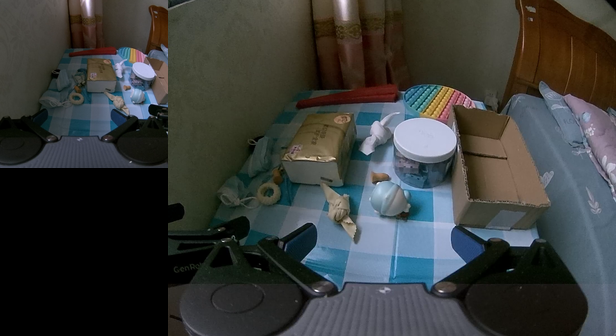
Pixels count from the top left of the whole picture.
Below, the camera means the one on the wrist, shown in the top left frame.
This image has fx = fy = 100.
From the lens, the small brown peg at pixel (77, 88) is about 32.0cm away.
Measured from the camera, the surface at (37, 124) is 7.3cm away.
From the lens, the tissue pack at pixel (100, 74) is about 29.7cm away.
